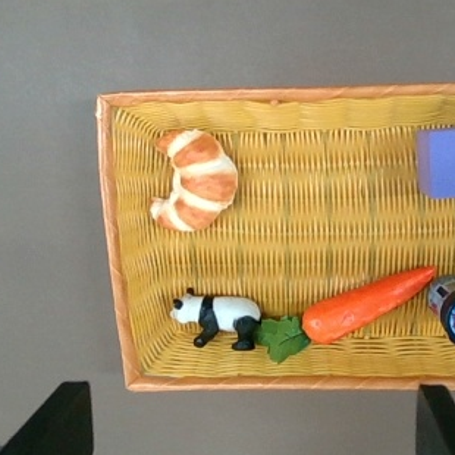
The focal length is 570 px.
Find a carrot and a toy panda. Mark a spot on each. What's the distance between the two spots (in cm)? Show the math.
Carrot: pixel (335, 316), depth ≈ 56.3 cm
Toy panda: pixel (234, 314), depth ≈ 57.2 cm
Difference across the image ≈ 10.1 cm
Depth difference = 57.2 - 56.3 = 0.9 cm
Total distance = √(difference across the image² + depth difference²) = √(10.1² + 0.9²) = 10.1 cm
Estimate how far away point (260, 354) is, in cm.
58.0
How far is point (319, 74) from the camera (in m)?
0.57
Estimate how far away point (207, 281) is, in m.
0.60
